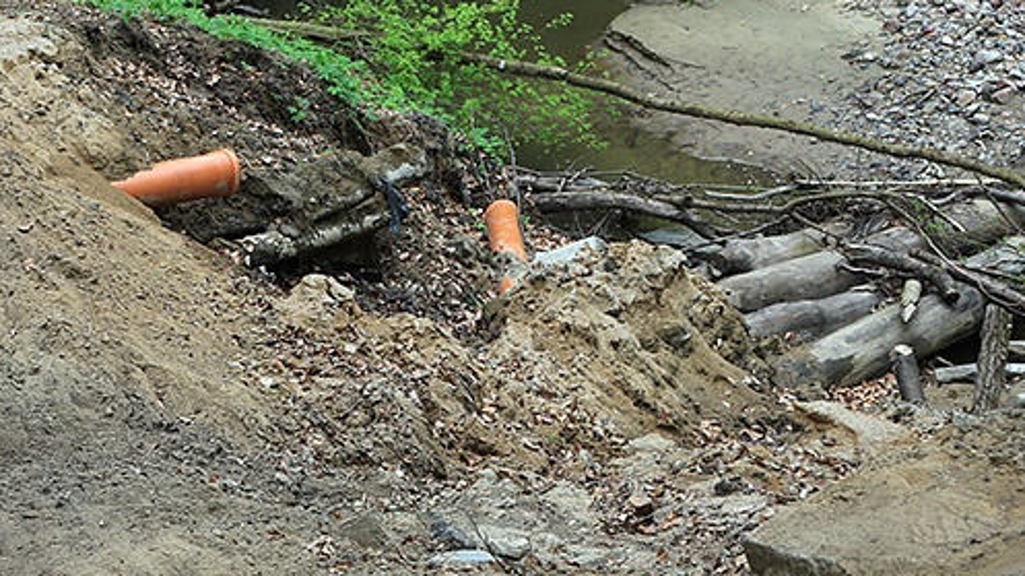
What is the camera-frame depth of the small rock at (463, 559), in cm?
670.3
